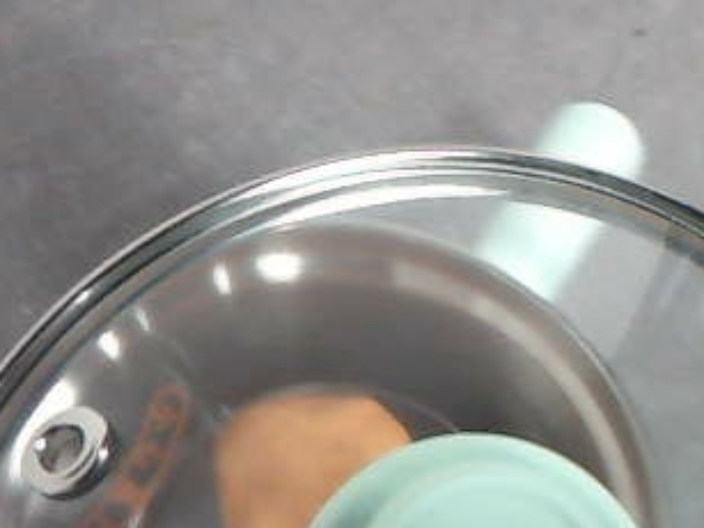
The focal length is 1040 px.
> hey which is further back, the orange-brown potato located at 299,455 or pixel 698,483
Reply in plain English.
Pixel 698,483 is further.
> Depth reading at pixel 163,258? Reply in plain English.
I'd say 17.4 cm.
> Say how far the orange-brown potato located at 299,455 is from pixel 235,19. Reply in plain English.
Just about 34.2 cm.
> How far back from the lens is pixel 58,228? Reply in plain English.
Close to 43.5 cm.
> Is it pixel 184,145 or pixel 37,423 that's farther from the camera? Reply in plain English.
Pixel 184,145 is more distant.
